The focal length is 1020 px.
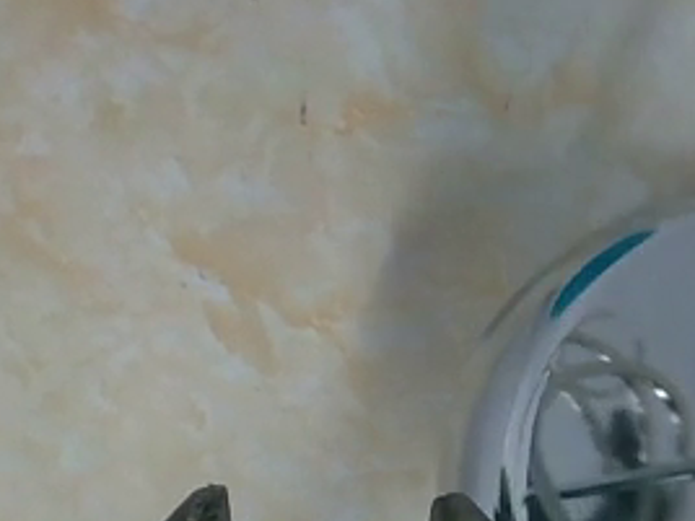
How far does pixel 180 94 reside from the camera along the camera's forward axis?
295 mm

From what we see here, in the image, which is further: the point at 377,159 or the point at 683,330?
the point at 377,159

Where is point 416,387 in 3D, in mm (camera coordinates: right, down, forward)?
(20, 37, 291)

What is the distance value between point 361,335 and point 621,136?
0.291 feet

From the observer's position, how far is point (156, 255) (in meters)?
0.30

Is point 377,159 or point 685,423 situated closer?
point 685,423

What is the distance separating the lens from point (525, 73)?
0.28 m

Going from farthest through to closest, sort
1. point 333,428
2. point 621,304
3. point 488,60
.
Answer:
point 333,428 → point 488,60 → point 621,304

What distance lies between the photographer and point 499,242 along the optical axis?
11.08 inches

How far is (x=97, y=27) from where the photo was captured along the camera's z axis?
0.978ft

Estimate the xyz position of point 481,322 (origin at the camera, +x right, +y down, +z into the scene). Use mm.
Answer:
(37, 18, 285)

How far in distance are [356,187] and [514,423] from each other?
0.08m

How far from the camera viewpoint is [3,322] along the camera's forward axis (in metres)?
0.32

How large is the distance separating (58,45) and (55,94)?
0.01 meters

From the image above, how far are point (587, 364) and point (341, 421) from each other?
0.264 feet

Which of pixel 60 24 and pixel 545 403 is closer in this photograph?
pixel 545 403

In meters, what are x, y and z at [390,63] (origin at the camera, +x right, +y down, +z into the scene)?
(0.011, -0.052, 0.282)

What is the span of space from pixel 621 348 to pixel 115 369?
15.2 cm

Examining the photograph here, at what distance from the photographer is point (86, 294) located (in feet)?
1.01

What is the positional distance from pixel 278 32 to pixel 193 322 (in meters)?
0.09

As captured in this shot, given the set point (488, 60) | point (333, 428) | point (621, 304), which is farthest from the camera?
point (333, 428)

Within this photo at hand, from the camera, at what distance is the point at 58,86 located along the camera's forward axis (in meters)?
0.30

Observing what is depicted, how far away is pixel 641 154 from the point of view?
0.27 meters
